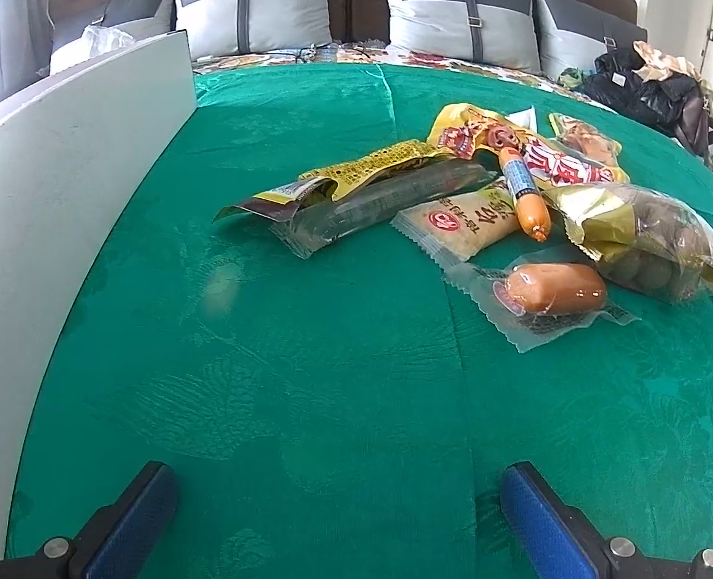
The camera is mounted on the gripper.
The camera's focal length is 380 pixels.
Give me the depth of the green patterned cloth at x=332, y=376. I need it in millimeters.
114
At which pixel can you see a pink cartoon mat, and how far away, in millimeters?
Not in view.
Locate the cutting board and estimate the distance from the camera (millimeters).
Not in the image.
